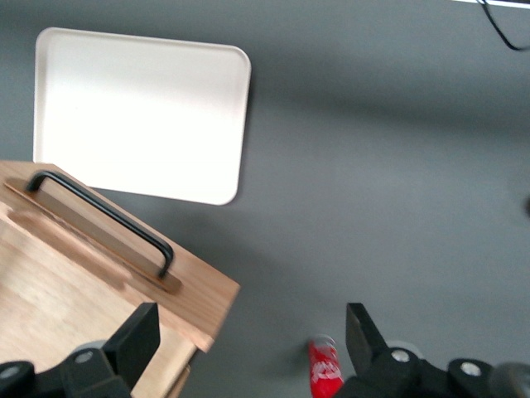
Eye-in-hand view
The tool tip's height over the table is forty-two centimetres.
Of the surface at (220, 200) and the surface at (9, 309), the surface at (9, 309) is higher.
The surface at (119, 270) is twenty-nine centimetres above the table.
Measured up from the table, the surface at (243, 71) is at zero centimetres.
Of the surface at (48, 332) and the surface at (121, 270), the surface at (121, 270) is higher.
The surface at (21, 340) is twenty-one centimetres above the table.
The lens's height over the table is fifty-seven centimetres.
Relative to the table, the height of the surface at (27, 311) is twenty-one centimetres.
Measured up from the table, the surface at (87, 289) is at twenty-one centimetres.
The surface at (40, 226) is twenty-nine centimetres above the table.
